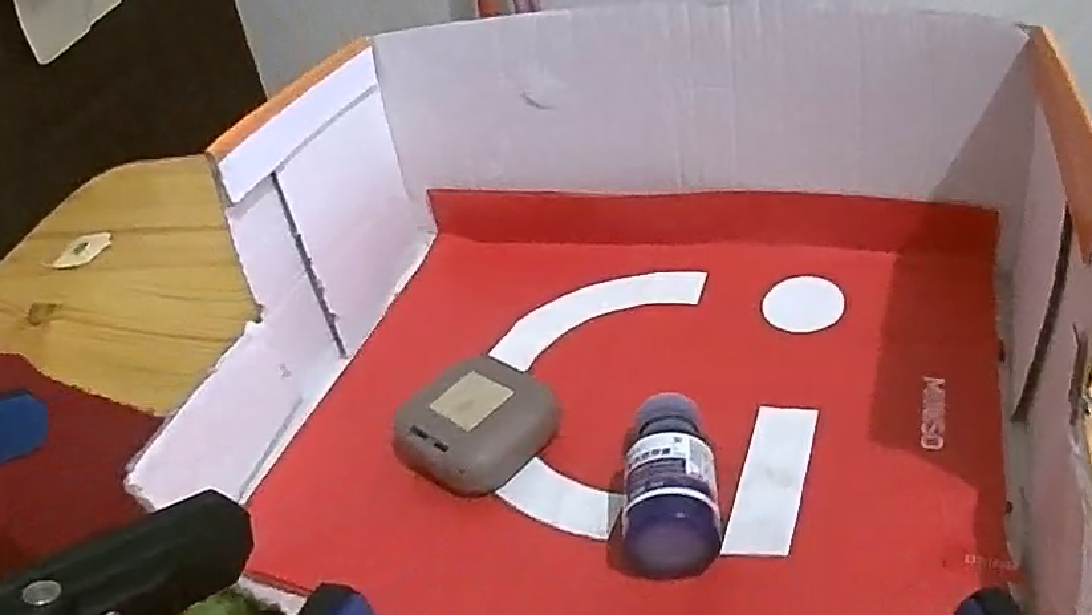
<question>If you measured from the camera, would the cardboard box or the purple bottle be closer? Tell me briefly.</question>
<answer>The purple bottle.</answer>
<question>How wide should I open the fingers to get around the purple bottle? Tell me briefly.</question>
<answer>Somewhere near 1.0 inches.</answer>
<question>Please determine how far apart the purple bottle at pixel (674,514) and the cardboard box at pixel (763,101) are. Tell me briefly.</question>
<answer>Somewhere around 6.8 inches.</answer>
